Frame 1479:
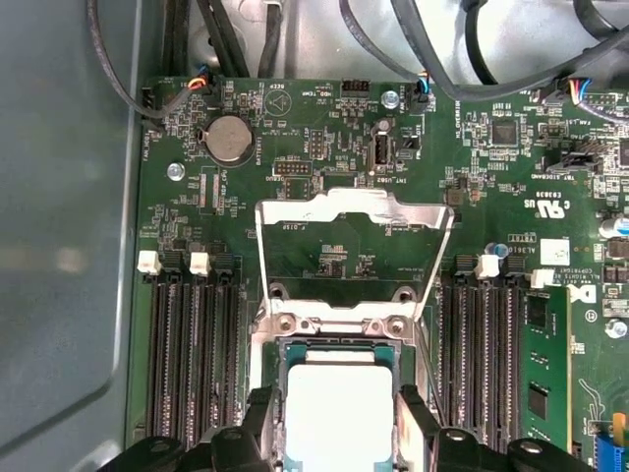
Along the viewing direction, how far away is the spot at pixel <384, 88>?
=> About 17.6 cm
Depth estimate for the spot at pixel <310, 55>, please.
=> About 19.2 cm
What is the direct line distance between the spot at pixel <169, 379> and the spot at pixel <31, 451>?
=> About 5.6 cm
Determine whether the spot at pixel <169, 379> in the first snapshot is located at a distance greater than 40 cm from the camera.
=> No
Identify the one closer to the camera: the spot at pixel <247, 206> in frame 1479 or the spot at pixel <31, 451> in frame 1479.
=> The spot at pixel <31, 451> in frame 1479
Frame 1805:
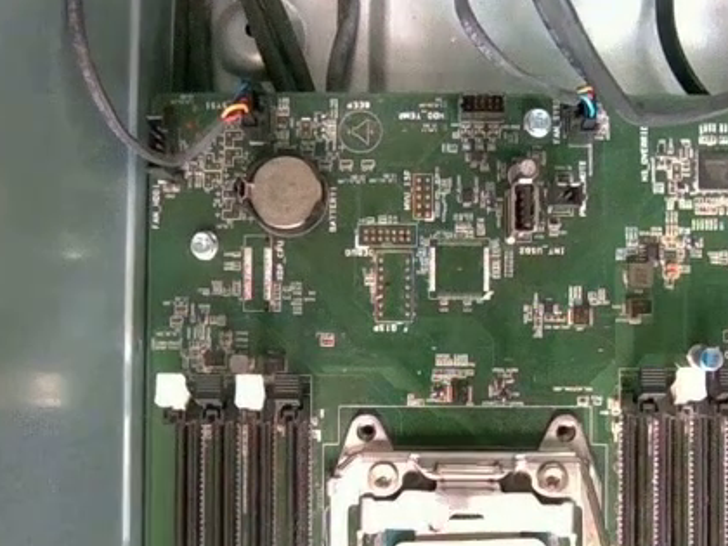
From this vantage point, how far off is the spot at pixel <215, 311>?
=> About 19.9 cm
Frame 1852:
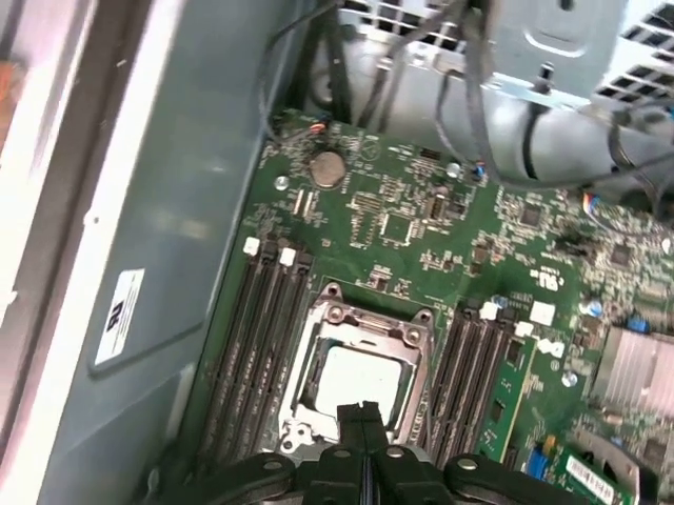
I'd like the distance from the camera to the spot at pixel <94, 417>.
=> About 13.7 cm
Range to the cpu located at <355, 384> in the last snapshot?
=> About 23.6 cm
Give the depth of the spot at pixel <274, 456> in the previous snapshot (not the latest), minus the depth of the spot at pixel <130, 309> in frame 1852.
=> 5.1 cm
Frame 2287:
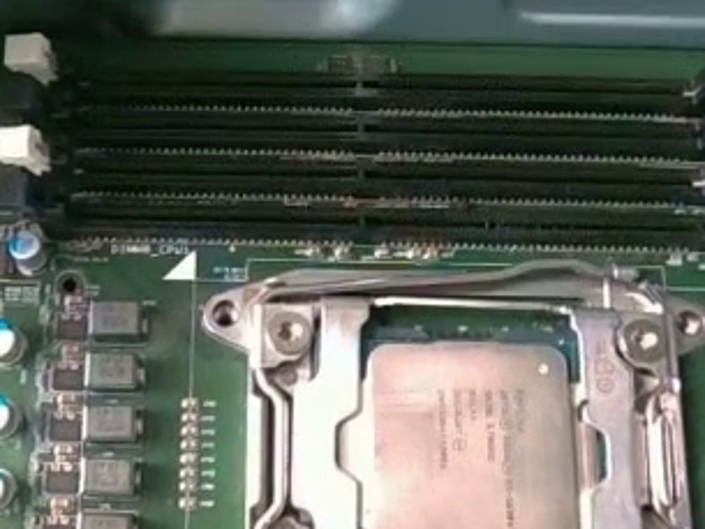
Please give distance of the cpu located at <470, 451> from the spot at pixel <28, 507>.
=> About 8.5 cm
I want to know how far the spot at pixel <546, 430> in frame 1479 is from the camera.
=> About 14.5 cm
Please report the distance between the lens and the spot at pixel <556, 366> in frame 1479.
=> About 14.1 cm
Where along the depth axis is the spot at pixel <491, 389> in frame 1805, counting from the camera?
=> About 19.0 cm
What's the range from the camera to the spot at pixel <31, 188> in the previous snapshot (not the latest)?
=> About 9.3 cm
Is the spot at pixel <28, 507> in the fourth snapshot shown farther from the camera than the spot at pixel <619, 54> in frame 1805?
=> No
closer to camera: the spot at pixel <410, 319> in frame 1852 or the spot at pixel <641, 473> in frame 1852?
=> The spot at pixel <641, 473> in frame 1852
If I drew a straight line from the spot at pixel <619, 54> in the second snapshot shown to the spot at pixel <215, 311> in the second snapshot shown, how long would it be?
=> About 14.3 cm
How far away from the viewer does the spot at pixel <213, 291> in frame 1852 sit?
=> About 23.5 cm
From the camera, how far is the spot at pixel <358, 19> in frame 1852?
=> About 24.7 cm
